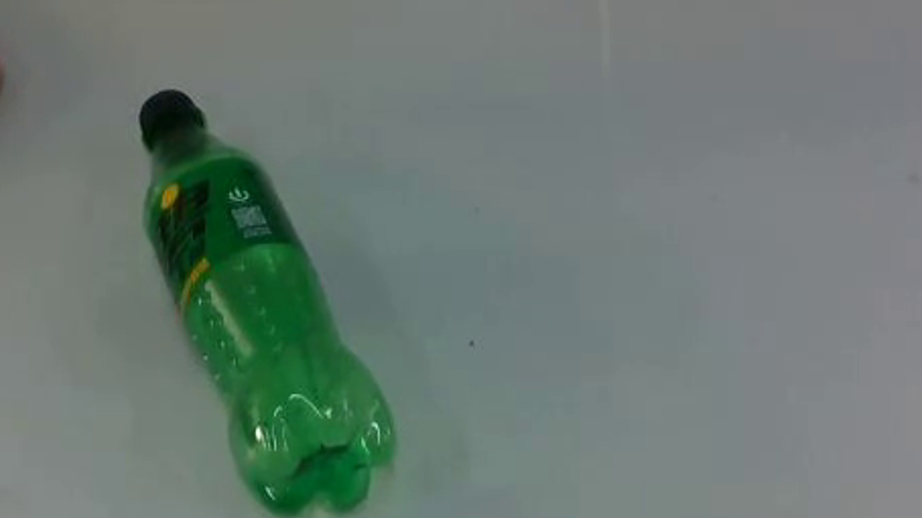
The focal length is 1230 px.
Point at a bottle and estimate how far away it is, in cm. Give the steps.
Pixel: (309, 411)
Endpoints: (189, 333), (314, 270)
Span in the image = √((314 - 189)² + (333 - 270)²) = 140 px
Real span ≈ 5.6 cm
Distance from the camera = focal length × real span / span in the image = 1230 × 5.6 / 140 = 49.2 cm
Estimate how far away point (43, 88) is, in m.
0.666
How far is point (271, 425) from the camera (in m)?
0.451
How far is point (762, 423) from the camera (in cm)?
48.7
